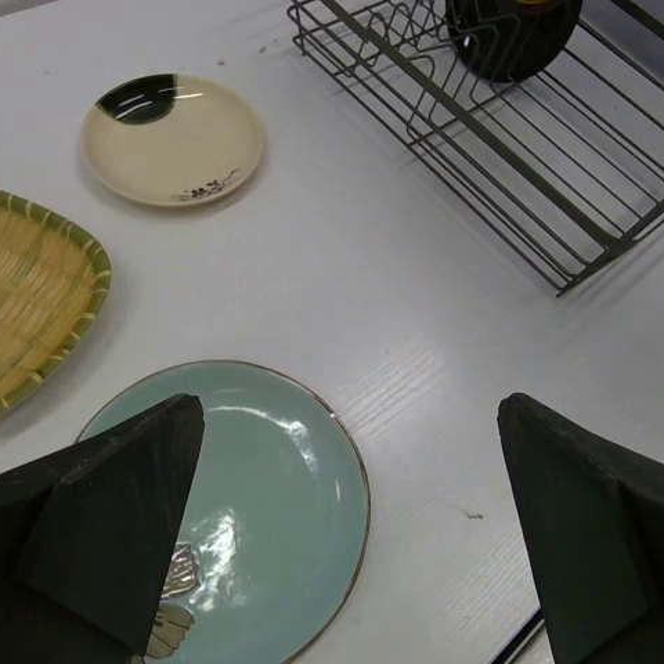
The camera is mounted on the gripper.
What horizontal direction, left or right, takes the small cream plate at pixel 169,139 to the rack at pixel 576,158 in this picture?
Right.

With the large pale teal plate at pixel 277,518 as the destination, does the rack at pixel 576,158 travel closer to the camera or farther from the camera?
Closer.

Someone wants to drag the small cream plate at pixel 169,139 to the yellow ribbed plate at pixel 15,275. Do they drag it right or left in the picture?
Left.

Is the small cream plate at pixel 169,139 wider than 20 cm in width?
No.

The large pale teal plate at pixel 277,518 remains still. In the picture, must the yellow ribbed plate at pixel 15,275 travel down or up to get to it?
Down.

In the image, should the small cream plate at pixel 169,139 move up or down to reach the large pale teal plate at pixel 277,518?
Down.

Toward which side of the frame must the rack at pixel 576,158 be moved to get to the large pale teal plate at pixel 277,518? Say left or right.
Left.

